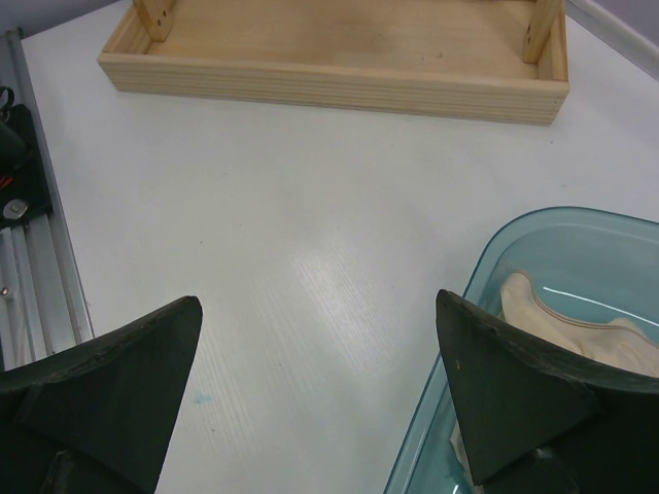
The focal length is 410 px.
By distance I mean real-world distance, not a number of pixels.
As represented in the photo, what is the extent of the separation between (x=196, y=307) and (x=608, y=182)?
45.1 cm

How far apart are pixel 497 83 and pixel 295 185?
0.807 feet

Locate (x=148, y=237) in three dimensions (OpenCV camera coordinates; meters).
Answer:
(-0.203, -0.014, 0.451)

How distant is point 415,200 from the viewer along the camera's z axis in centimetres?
43.9

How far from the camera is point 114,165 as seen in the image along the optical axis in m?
0.50

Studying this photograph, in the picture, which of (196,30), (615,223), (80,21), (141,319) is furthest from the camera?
(80,21)

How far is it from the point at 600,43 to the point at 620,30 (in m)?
0.03

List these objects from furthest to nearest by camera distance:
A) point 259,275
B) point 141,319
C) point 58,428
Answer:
point 259,275 > point 141,319 > point 58,428

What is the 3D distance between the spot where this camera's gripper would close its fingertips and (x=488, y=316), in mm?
61

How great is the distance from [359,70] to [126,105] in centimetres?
32.4

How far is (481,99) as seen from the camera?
1.486 ft

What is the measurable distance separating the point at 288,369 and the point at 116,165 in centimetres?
34.0

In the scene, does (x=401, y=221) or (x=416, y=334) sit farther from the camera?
(x=401, y=221)

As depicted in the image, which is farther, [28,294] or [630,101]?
[630,101]

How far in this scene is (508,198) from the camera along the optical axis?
0.43 meters

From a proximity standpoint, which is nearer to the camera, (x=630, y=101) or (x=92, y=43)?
(x=630, y=101)

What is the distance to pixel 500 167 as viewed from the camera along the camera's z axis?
17.61 inches

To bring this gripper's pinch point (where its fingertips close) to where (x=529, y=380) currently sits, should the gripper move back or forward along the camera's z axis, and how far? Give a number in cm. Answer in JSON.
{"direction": "back", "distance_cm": 7.2}

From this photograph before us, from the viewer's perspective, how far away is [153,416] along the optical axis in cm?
11.0

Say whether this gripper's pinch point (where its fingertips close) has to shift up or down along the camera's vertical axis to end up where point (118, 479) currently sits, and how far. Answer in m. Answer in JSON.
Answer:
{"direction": "down", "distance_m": 0.034}

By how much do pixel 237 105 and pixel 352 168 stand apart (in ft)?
0.61

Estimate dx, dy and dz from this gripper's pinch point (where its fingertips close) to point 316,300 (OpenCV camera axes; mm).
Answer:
(-9, 30, 251)

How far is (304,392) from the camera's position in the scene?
0.36 metres

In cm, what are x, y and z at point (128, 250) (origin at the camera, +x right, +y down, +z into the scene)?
(-22.4, 0.1, 44.7)

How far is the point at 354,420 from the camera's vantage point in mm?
348

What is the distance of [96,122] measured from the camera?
0.54 meters

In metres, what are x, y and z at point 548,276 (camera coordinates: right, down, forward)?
(0.190, 0.023, 0.355)
